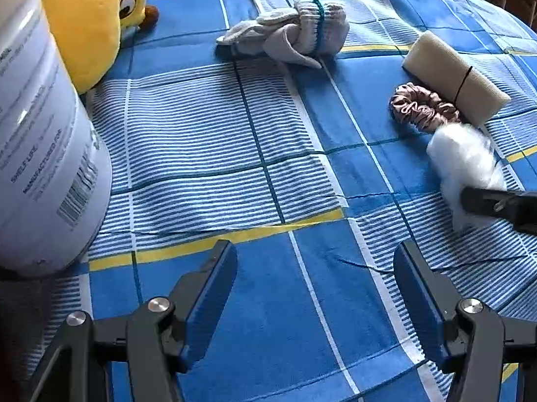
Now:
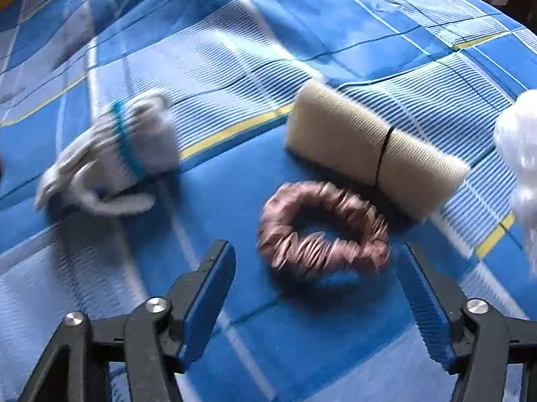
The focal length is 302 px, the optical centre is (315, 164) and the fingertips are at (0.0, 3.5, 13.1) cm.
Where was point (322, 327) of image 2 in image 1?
[421, 160]
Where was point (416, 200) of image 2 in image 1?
[477, 112]
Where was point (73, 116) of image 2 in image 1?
[235, 6]
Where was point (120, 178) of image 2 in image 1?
[311, 43]
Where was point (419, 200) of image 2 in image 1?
[479, 113]
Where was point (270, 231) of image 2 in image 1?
[401, 97]
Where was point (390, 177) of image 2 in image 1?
[466, 94]
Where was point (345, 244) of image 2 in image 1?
[442, 117]
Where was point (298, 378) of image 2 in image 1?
[407, 187]
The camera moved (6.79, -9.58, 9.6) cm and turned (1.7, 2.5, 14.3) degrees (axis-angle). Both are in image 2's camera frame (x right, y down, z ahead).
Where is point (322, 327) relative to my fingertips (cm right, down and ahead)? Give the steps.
Same point in image 1: (421, 160)
Lens distortion: too large to triangulate
Depth by eye ≈ 13.3 cm
Right of the camera ≈ 0.3 cm
Down from the camera ≈ 8.0 cm
Offset = (right, down, depth) - fingertips = (0.3, 8.0, 13.3) - (0.0, 3.5, 13.1) = (0.3, 4.5, 0.2) cm
If I closed now, would that point be between the fingertips? no
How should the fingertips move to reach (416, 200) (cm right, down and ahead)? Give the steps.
Same point in image 1: (477, 112)
Lens distortion: too large to triangulate
Depth by eye ≈ 15.5 cm
Right of the camera ≈ 5.4 cm
Down from the camera ≈ 1.9 cm
Offset = (right, down, depth) - fingertips = (5.4, 1.9, 15.5) - (0.0, 3.5, 13.1) = (5.4, -1.6, 2.4) cm
If I closed now, would that point be between the fingertips? no
